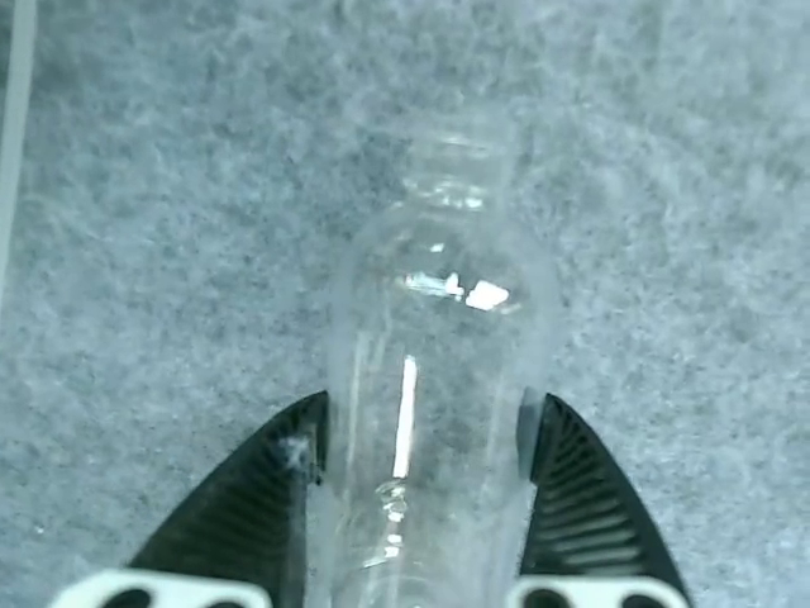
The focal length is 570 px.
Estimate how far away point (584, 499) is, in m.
0.093
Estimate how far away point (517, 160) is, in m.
0.114
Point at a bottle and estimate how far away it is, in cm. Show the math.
Location: (446, 310)
Edges: (331, 356), (546, 370)
Span in pixels = √((546 − 331)² + (370 − 356)²) = 215 px
Actual span ≈ 4.8 cm
Depth = focal length × actual span ÷ span in pixels = 570 × 4.8 ÷ 215 = 12.7 cm
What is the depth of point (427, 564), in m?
0.143
